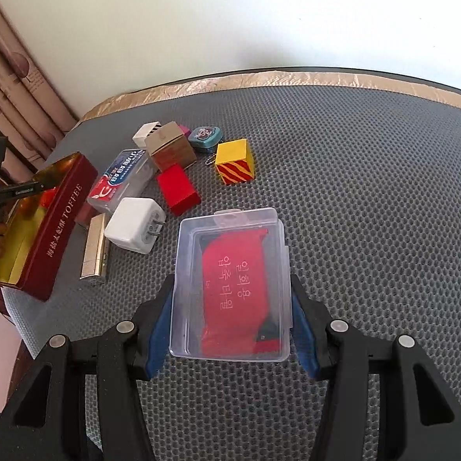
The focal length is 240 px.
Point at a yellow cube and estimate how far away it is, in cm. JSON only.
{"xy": [235, 162], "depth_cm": 20.5}
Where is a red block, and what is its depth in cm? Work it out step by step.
Location: (178, 189)
Opposite edges: (164, 197), (190, 181)
Apparent size = sqrt((190 - 164)^2 + (197 - 181)^2) = 31 px
Physical size: about 3.0 cm
Distance = focal length * physical size / apparent size = 240 * 3.0 / 31 = 23.2 cm
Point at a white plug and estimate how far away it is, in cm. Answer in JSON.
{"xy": [135, 225], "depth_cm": 20.0}
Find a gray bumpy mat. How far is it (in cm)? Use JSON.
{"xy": [390, 207], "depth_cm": 15.4}
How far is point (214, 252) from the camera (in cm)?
10.5
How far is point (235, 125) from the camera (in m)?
0.278
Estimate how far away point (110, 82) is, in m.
0.532
